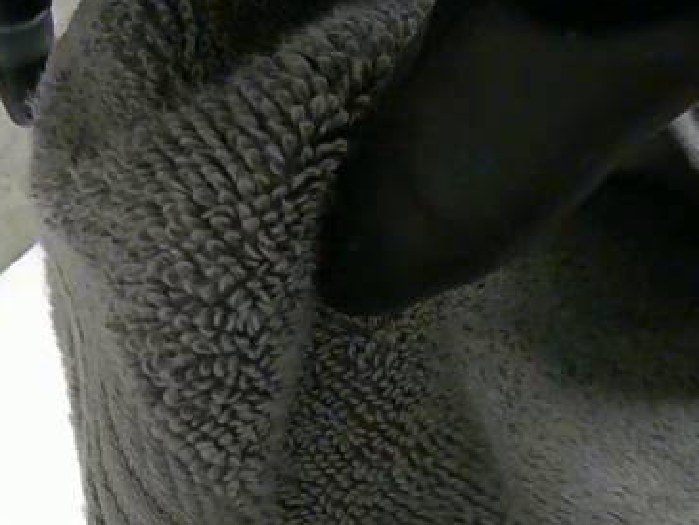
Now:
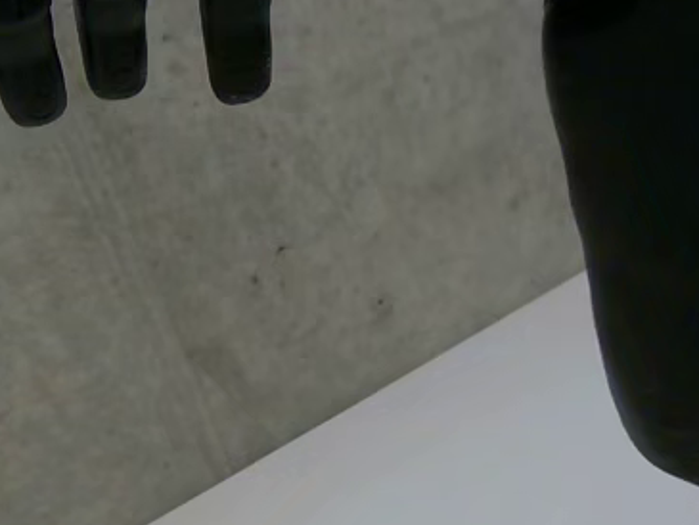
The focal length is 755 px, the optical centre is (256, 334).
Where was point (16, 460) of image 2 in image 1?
out of view
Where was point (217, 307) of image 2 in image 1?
out of view
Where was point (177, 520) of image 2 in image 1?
out of view
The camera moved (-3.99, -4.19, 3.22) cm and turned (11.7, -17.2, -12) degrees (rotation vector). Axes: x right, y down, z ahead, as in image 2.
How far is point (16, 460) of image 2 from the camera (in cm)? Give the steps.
In image 1: out of view, so can't triangulate
Depth ~ 62.4 cm
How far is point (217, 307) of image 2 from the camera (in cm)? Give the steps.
In image 1: out of view, so can't triangulate
Depth ~ 68.8 cm
